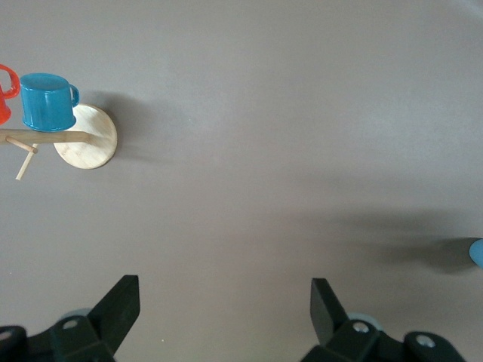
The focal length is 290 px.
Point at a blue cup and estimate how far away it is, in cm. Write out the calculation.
Location: (47, 99)
Edge pixels: (49, 74), (49, 131)
Apparent size = 131 - 74 = 57 px
Actual size ~ 8.9 cm
Distance from the camera = focal length * actual size / apparent size = 290 * 8.9 / 57 = 45.3 cm
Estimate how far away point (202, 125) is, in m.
0.583
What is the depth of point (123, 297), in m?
0.131
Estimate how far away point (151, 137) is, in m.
0.589
